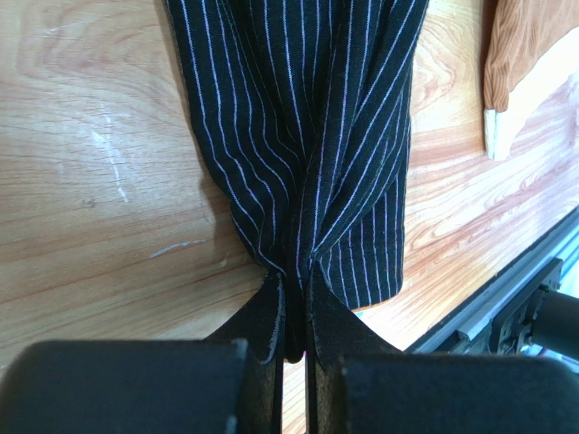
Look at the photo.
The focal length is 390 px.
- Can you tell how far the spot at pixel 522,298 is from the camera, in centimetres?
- 38.9 cm
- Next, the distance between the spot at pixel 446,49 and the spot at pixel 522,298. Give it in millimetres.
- 295 mm
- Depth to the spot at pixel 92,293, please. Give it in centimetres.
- 10.9 cm
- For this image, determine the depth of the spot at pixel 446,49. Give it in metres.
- 0.204 m
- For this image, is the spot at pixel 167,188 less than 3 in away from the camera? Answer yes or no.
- no
